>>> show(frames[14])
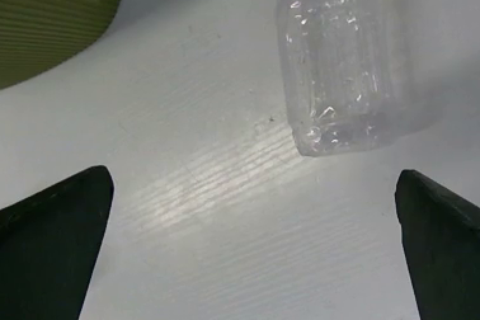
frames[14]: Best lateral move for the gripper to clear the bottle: left.
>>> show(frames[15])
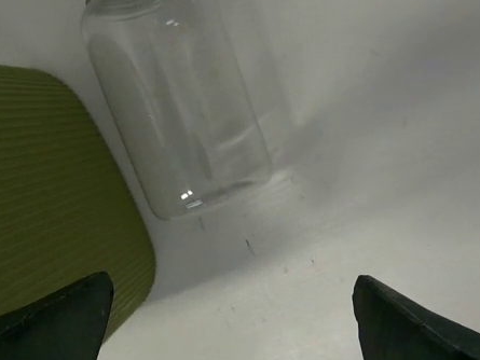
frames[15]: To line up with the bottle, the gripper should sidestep left.
